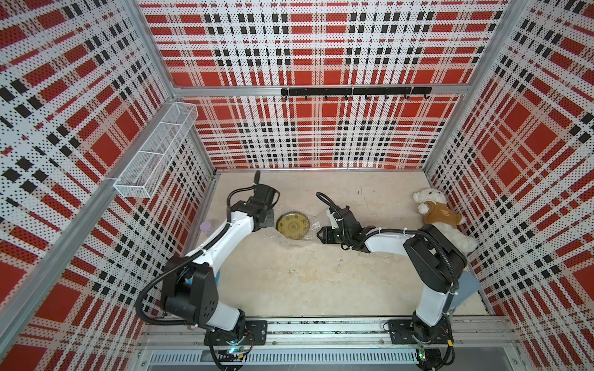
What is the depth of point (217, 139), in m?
1.123
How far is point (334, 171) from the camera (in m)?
1.296
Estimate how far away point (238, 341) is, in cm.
71.9
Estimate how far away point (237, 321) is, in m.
0.654
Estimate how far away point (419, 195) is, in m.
1.060
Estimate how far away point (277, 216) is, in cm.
104.4
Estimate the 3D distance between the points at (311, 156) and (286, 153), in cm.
13.7
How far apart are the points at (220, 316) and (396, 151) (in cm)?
107.5
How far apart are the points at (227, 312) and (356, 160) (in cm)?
96.5
